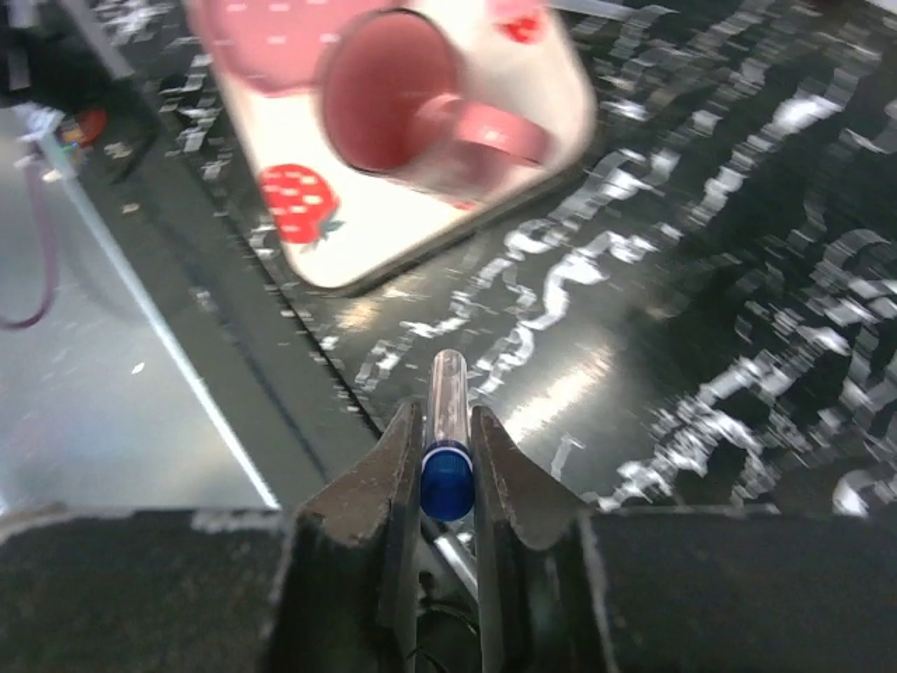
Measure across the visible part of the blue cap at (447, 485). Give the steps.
True size ≈ 1.5 cm
Edge pixels: (447, 450), (447, 520)
Size in pixels = 520 - 450 = 70 px
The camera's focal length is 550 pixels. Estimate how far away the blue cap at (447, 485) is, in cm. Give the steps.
Distance from the camera = focal length * true size / size in pixels = 550 * 1.5 / 70 = 11.8 cm
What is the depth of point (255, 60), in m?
0.45
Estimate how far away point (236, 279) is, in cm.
48.2
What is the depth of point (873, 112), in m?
0.31
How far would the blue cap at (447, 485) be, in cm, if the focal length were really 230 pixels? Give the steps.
Distance from the camera = focal length * true size / size in pixels = 230 * 1.5 / 70 = 4.9 cm
